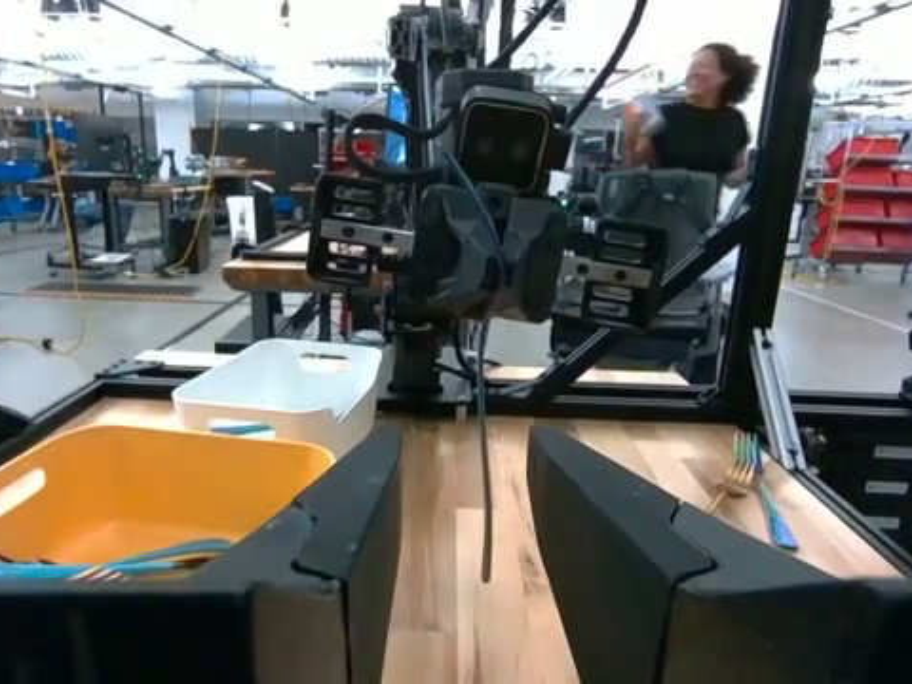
Relative to the TCP, is the yellow bin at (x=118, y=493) off to the right?
Answer:
No
Robot, how far forward along the gripper's axis is the yellow bin from your fingertips? A rough figure will do.
Answer:
Roughly 0.29 metres.
Quick one: in the hand's frame, is the yellow bin up or down from the tool line, and how far? A rough figure will do.
Answer:
About 0.20 metres down.
